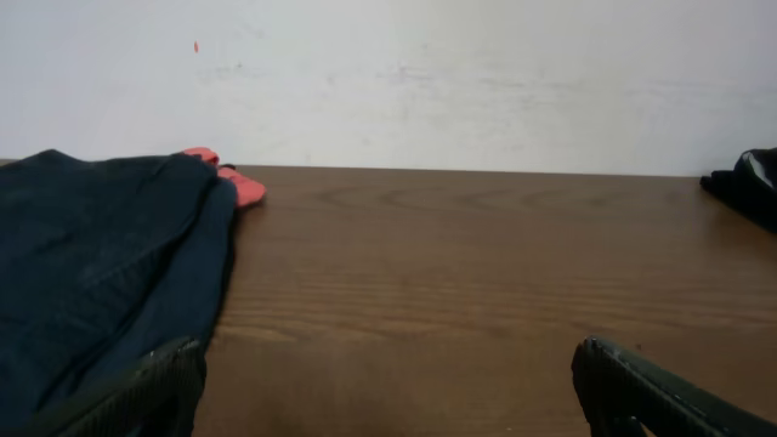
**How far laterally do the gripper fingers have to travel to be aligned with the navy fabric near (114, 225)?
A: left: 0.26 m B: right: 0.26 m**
A

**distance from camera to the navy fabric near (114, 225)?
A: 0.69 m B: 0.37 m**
B

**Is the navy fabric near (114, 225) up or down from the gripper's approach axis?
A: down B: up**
A

